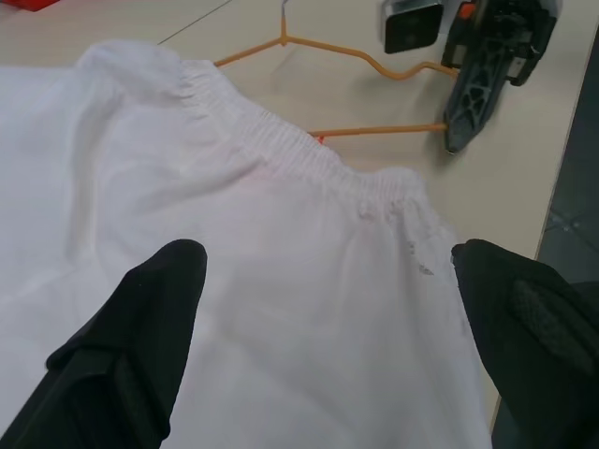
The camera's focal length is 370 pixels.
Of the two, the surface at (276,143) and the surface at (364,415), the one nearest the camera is the surface at (364,415).
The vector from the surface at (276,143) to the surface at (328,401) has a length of 17.3 cm.
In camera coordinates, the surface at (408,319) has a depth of 18.4 cm.
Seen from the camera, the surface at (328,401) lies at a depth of 16.5 cm.
